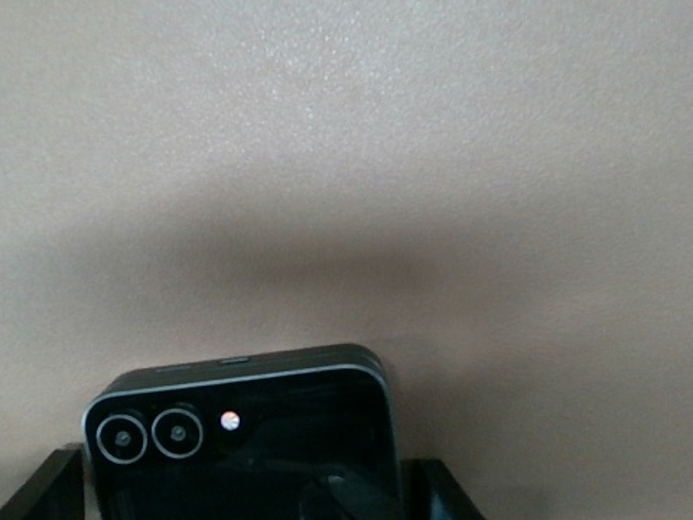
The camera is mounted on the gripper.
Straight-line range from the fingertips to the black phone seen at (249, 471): 3.9 cm.
